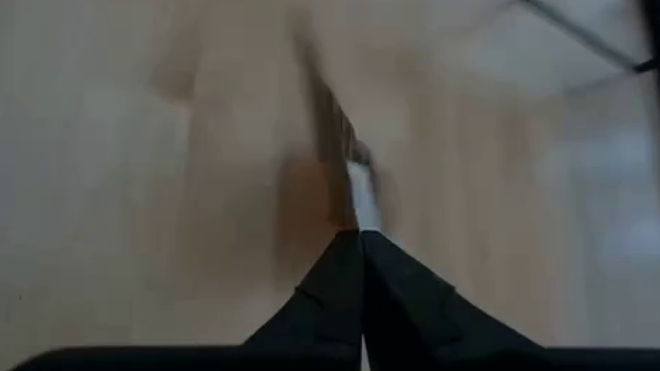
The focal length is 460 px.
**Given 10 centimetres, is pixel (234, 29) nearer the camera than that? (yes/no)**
no

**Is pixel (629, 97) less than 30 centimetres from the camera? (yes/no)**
no

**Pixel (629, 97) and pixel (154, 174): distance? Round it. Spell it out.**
forty-eight centimetres

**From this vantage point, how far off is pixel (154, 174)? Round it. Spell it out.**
eighteen centimetres

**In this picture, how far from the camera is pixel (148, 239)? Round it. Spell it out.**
eighteen centimetres

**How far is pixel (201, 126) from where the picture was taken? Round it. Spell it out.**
twenty centimetres

